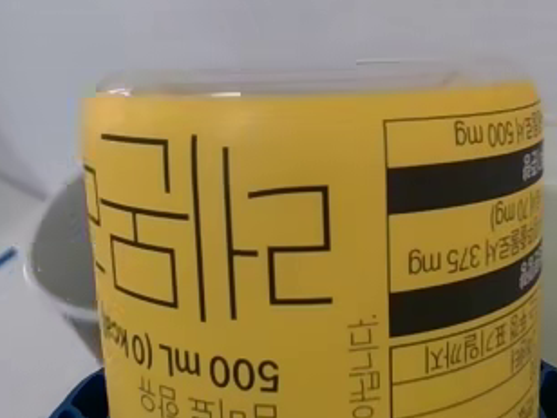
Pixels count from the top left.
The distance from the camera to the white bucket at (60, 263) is 0.466m.
